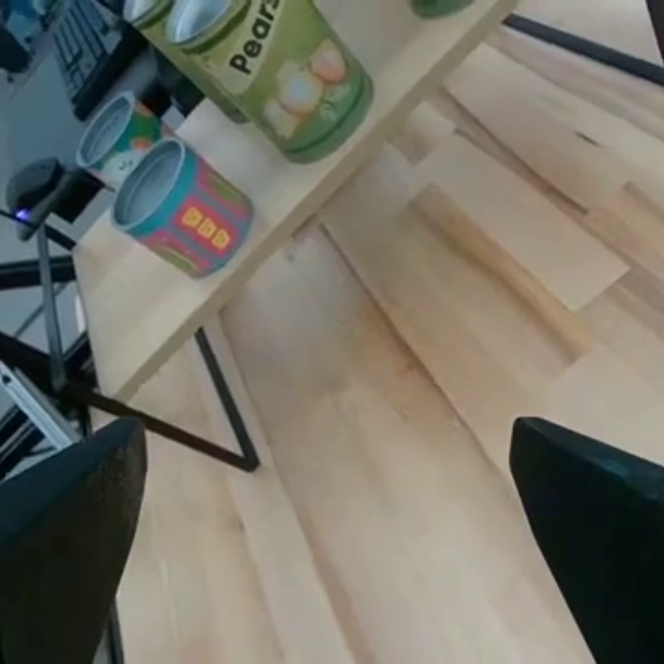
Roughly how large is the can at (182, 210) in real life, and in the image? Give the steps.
Actual span ≈ 8.0 cm
Edge pixels: (132, 171), (235, 252)
Span in pixels = √((235 - 132)² + (252 - 171)²) = 131 px
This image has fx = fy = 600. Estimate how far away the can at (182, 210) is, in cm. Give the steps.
Depth = focal length × actual span / span in pixels = 600 × 8.0 / 131 = 36.6 cm
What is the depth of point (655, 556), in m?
0.073
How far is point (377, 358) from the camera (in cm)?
44.8
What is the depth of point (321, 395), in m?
0.466
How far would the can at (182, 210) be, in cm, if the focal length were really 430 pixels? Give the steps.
Depth = focal length × actual span / span in pixels = 430 × 8.0 / 131 = 26.3 cm
